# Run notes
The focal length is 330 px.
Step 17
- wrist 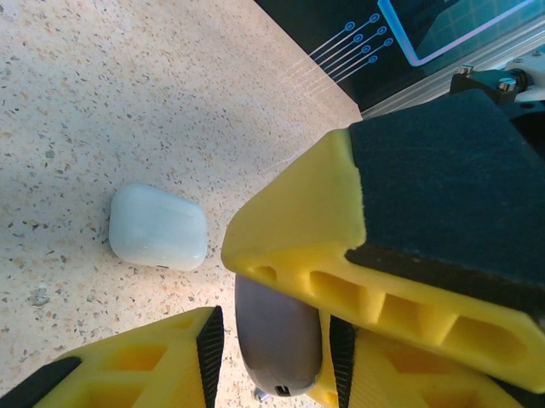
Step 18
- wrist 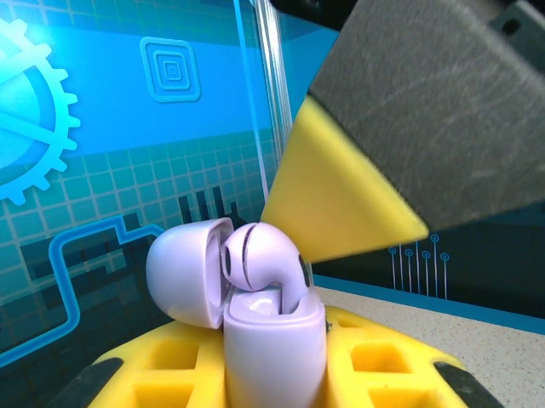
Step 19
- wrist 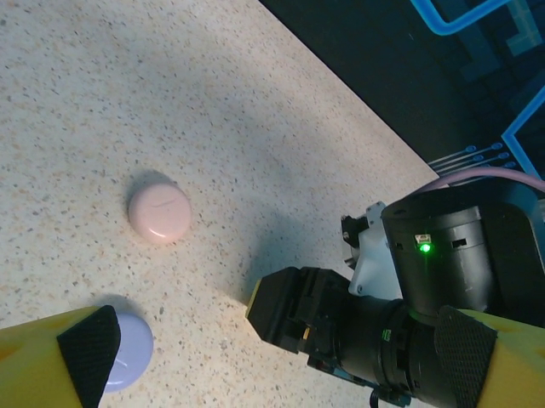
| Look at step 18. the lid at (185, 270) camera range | 2.4 in |
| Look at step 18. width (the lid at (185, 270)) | 0.6 in |
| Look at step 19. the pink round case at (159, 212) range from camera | 9.9 in |
